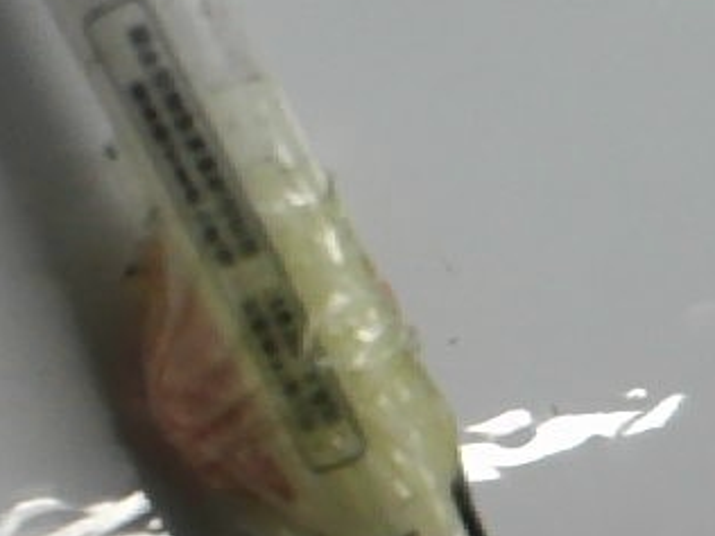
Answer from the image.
the point at (35,234) range from camera (centimetres): 11.6
Distance (the point at (270,218), the marker at (227,247)) (centimetres): 0.4
the point at (216,89)–the point at (381,157) distance (centimetres): 4.7
the point at (283,130) distance from lens (centimetres): 10.0
camera-nearest of the point at (403,59) and the marker at (227,247): marker at (227,247)
the point at (270,218) or the point at (381,157) farther away: point at (381,157)
the point at (41,329) minus the point at (216,89) depth (centimetres): 2.0
Euclidean distance the point at (35,234) to the point at (283,130) (centimetres): 3.2
